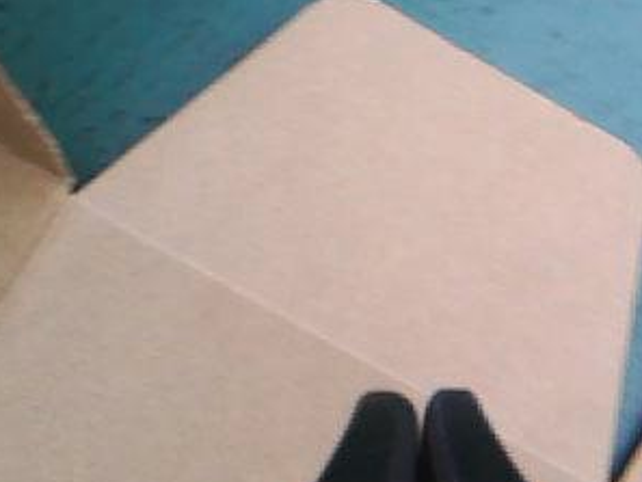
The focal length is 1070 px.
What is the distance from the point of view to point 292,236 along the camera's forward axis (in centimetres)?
33.1

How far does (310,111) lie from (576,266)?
0.096 m

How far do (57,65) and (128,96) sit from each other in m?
0.024

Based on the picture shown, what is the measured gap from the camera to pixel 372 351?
1.075 feet

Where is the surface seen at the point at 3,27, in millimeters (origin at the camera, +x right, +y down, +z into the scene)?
(-99, -67, 341)

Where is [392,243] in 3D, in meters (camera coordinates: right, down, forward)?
(0.022, 0.001, 0.331)

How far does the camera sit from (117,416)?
32.8cm

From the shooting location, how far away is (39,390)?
32.9cm

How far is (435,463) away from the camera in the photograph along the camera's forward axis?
102 mm

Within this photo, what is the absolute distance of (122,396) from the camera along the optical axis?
0.328 meters

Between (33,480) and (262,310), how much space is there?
0.082 meters

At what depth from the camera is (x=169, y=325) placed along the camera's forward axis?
1.082 feet

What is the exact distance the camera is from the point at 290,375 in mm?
327

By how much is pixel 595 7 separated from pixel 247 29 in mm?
112

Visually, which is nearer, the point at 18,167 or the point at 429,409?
the point at 429,409

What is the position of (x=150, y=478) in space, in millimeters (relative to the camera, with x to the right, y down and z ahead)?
(-50, 70, 325)

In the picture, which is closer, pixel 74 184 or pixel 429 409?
pixel 429 409

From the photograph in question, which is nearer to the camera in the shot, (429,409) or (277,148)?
(429,409)

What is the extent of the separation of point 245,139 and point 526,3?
100 mm

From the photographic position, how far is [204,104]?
336 millimetres

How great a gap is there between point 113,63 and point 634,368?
187mm
